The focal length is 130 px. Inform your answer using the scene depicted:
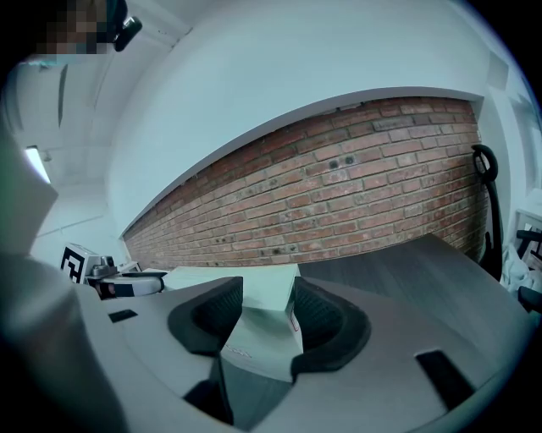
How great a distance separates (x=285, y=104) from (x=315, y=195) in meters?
0.393

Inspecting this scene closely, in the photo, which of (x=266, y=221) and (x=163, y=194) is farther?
(x=163, y=194)

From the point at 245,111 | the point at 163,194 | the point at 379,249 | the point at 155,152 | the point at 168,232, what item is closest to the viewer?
the point at 245,111

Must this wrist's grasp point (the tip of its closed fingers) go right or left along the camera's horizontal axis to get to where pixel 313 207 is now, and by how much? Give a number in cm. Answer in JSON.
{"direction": "right", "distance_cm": 21.2}

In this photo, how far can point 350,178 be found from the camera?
1.606 feet

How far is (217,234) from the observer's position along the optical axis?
81.6 centimetres

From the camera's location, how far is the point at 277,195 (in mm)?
618

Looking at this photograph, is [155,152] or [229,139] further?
[155,152]

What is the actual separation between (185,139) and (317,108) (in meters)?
0.671

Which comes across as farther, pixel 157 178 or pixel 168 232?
pixel 168 232

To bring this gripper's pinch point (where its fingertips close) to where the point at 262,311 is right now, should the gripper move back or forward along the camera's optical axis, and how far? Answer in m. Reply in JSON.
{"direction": "back", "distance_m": 0.019}

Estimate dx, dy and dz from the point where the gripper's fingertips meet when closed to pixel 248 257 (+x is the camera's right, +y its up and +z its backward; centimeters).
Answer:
(-12.2, -22.3, -66.1)

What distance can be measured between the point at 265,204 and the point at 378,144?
23.46 inches

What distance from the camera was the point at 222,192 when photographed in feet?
2.371

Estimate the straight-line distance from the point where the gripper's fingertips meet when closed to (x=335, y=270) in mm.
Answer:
535

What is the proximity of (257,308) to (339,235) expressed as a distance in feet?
1.906

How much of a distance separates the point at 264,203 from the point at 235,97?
0.516m

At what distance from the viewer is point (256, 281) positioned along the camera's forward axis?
0.366 ft

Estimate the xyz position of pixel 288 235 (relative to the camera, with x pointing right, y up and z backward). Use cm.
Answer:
(9.8, -11.5, -64.5)

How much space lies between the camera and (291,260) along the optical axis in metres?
0.670

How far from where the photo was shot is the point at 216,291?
70 mm

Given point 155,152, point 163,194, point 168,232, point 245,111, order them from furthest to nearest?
point 168,232 → point 163,194 → point 155,152 → point 245,111

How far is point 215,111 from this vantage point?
47.7 centimetres

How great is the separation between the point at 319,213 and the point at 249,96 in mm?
594

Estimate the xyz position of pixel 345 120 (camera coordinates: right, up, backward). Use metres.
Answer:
(0.331, 0.401, -0.432)

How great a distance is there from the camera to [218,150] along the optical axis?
0.543 meters

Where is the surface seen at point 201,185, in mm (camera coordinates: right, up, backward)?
(-444, 180, -768)
